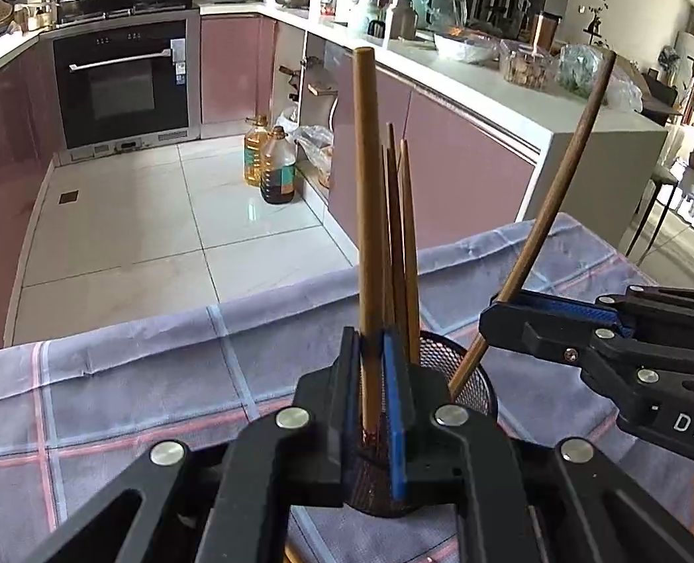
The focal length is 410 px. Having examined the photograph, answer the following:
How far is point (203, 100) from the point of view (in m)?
2.063

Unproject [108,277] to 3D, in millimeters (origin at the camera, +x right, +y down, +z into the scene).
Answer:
(-898, 9, 1348)

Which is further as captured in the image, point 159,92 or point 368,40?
point 159,92

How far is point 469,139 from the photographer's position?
0.783m

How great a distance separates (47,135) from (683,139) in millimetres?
6762

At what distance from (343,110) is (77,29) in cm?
153.4

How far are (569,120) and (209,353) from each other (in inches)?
29.54

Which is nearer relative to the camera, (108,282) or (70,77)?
(108,282)

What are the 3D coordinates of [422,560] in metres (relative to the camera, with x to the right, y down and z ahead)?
(0.044, 0.180, 0.212)

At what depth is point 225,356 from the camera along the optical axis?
0.311 m

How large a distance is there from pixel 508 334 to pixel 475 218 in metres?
0.733

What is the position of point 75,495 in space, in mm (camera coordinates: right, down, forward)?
(-186, 153, 205)

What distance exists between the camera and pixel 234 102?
2.157m

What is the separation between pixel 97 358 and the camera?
28.2 cm

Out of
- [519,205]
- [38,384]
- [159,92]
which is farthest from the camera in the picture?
[159,92]

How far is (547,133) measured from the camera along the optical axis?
0.597 meters

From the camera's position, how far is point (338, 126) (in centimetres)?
137.4

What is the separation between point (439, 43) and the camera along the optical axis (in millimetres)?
935

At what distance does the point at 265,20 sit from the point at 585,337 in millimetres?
2219

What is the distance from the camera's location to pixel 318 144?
158.1 cm

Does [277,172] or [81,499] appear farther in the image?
[277,172]

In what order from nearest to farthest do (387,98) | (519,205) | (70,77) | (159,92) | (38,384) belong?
(38,384)
(519,205)
(387,98)
(70,77)
(159,92)

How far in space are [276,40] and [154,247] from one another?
1.181 m
